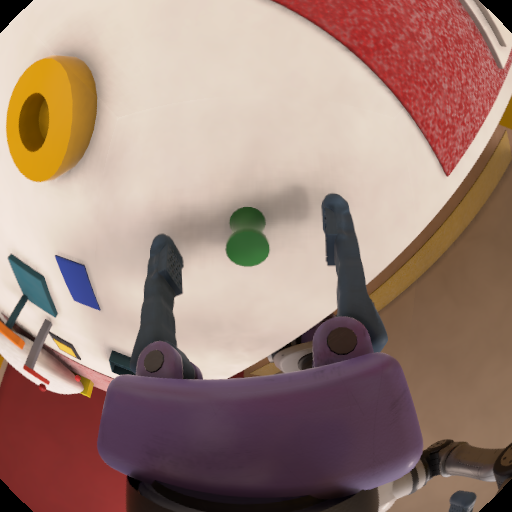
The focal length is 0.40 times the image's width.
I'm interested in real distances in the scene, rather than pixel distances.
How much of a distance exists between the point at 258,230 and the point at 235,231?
0.014m

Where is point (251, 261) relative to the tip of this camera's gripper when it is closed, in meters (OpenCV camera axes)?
(0.004, 0.021, 0.000)

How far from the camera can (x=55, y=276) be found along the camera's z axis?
7.31 inches

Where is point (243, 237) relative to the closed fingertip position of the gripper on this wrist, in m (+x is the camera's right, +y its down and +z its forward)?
(-0.001, 0.006, -0.012)

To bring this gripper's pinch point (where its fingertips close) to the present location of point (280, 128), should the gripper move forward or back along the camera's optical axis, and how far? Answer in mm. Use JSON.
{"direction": "back", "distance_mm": 24}

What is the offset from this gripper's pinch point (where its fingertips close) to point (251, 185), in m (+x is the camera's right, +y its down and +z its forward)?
(0.003, -0.031, 0.001)

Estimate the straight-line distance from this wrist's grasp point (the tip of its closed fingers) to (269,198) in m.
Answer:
0.030

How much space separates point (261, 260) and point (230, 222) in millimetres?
40

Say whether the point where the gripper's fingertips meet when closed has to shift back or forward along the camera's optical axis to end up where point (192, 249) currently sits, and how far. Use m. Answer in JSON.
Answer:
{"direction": "forward", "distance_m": 0.034}

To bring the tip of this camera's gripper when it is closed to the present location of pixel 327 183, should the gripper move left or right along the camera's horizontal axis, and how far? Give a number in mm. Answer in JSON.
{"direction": "right", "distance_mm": 58}

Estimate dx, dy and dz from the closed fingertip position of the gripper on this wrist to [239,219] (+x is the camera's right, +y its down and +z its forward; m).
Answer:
(-0.005, -0.008, 0.005)

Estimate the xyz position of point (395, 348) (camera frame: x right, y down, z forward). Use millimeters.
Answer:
(1118, 741, 1254)

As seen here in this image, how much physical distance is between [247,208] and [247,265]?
0.042m

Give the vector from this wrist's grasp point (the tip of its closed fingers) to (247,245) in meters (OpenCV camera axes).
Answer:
(0.001, 0.011, -0.008)

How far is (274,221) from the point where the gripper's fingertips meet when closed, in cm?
3.0

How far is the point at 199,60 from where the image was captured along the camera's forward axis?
7.8 centimetres

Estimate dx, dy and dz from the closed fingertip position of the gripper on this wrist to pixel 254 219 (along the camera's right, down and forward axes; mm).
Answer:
(5, -8, 5)

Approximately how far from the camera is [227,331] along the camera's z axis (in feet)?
0.842

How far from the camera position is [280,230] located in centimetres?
16.0

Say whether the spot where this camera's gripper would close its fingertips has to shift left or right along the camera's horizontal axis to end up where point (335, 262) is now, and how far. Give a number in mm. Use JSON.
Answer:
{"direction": "right", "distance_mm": 47}
